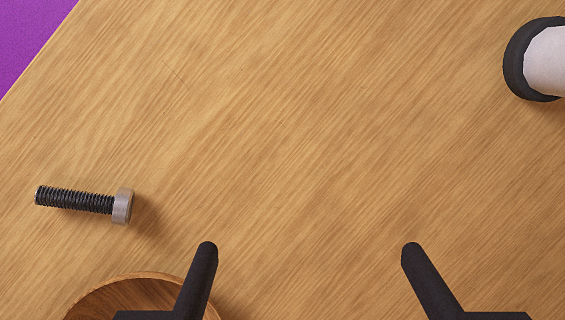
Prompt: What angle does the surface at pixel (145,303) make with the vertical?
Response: 90 deg.

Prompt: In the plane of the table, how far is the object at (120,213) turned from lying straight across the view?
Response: 13 deg.

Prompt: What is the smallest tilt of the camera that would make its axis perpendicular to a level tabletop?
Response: 17 deg.

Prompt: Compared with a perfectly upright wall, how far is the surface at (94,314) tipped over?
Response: 47 deg.

